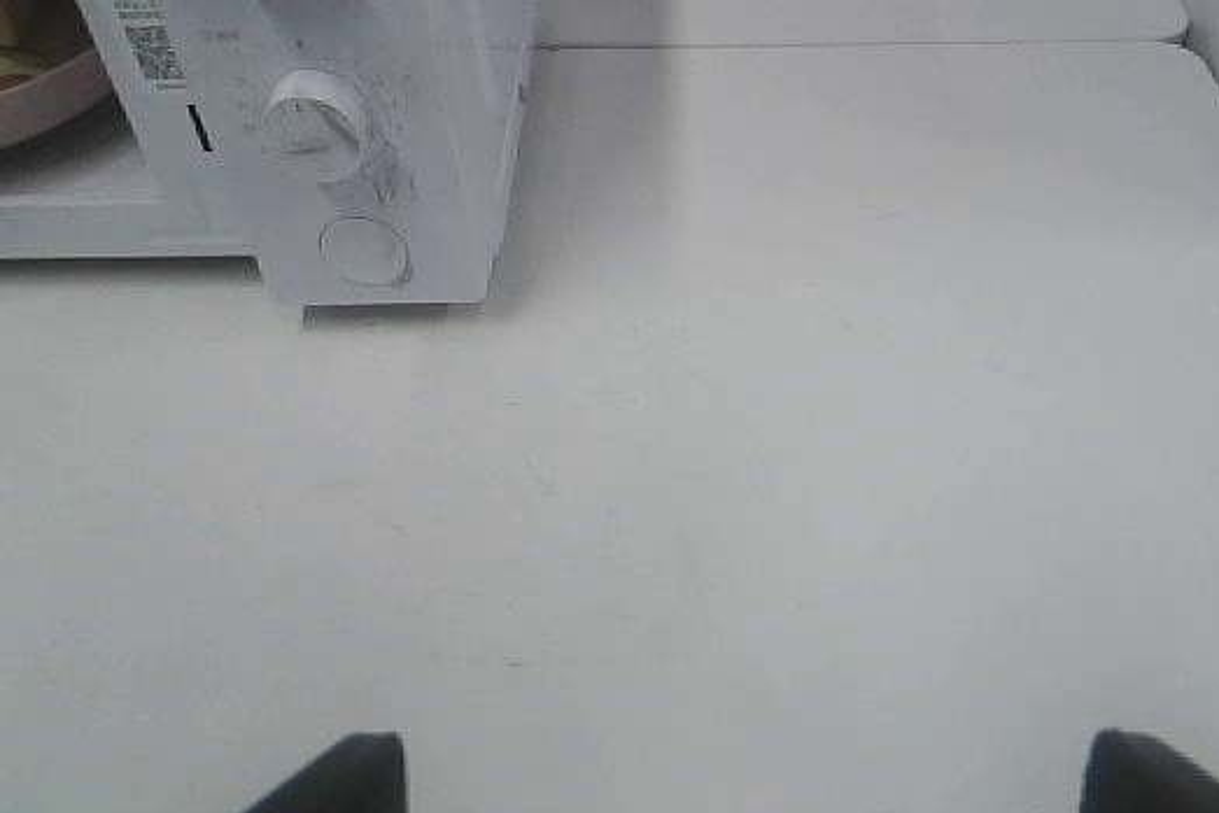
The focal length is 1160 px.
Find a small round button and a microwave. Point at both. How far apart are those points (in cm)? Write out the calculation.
Small round button: pixel (364, 250), depth ≈ 48.8 cm
Microwave: pixel (329, 140), depth ≈ 42.9 cm
Difference in the image plane ≈ 2.7 cm
Depth difference = 48.8 - 42.9 = 5.9 cm
Total distance = sqrt(difference in the image plane^2 + depth difference^2) = sqrt(2.7^2 + 5.9^2) = 6.5 cm
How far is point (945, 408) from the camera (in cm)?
49.7
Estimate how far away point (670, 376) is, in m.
0.507
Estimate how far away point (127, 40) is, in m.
0.416
